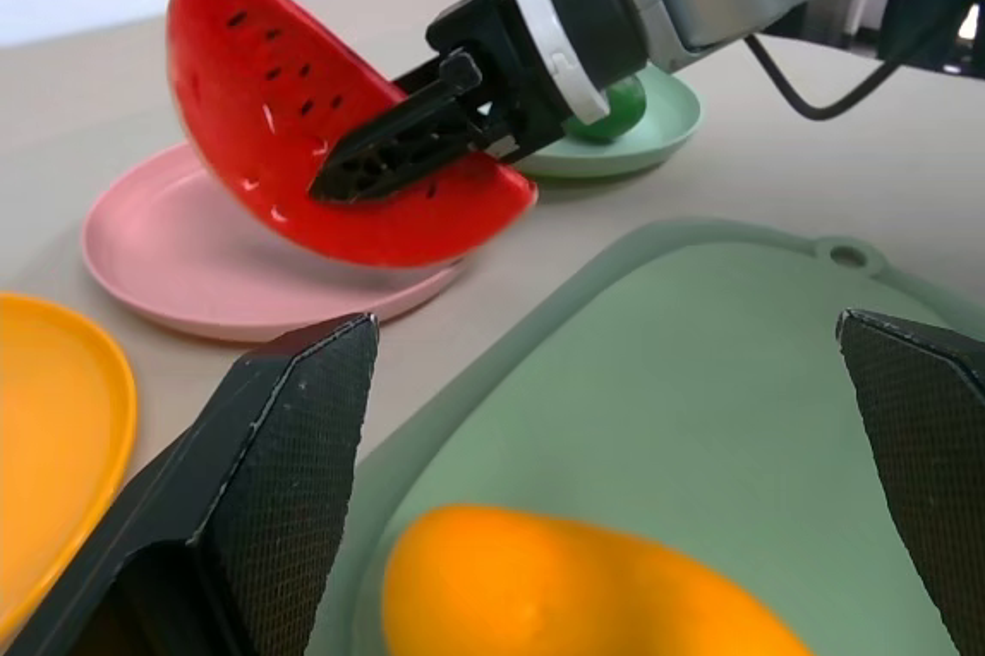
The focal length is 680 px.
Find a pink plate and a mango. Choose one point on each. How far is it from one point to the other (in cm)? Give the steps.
Pink plate: pixel (174, 248), depth ~ 31.9 cm
Mango: pixel (498, 595), depth ~ 14.4 cm
Offset in the image plane ~ 18.6 cm
Depth offset = 31.9 - 14.4 = 17.5 cm
Distance = sqrt(offset in the image plane**2 + depth offset**2) = sqrt(18.6**2 + 17.5**2) = 25.5 cm
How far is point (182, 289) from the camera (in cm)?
29.2
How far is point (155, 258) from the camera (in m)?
0.310
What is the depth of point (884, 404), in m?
0.089
